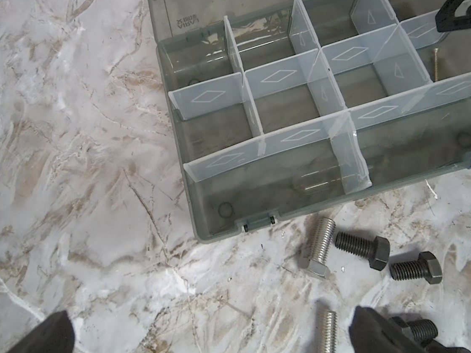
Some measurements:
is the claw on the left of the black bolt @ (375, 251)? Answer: yep
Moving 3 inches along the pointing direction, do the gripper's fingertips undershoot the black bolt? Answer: yep
